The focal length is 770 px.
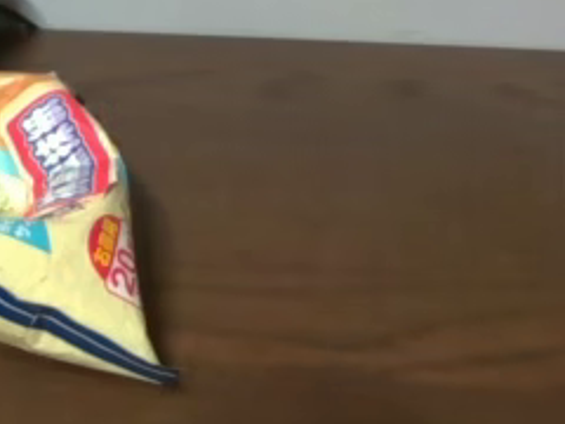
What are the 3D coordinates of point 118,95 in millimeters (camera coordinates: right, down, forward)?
(-113, -80, 513)

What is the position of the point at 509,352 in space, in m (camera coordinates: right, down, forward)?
(0.095, 0.059, 0.346)

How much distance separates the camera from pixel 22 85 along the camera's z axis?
0.36 m

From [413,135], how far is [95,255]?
261mm

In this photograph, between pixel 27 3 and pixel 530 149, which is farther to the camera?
pixel 27 3

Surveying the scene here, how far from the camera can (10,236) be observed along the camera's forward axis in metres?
0.28

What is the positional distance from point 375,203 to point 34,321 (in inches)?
8.29

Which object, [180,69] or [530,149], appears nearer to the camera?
[530,149]

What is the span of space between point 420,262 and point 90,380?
0.559 feet

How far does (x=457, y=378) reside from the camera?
331 mm

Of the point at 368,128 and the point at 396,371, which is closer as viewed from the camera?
the point at 396,371

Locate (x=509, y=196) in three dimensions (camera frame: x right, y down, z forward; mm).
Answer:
(124, -10, 441)

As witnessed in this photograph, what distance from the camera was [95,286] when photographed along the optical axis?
284 millimetres

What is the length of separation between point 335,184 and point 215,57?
181 mm

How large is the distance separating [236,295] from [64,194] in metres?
0.09

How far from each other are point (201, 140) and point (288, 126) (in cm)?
5.9

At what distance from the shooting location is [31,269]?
0.27 metres

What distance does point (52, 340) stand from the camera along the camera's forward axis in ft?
0.93

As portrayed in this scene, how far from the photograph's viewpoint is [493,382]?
33.0cm

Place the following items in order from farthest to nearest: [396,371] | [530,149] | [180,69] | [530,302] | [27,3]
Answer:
1. [27,3]
2. [180,69]
3. [530,149]
4. [530,302]
5. [396,371]

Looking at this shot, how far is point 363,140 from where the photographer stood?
0.48 metres

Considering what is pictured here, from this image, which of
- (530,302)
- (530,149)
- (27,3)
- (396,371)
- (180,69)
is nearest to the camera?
(396,371)

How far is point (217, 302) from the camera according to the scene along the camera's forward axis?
1.166 ft
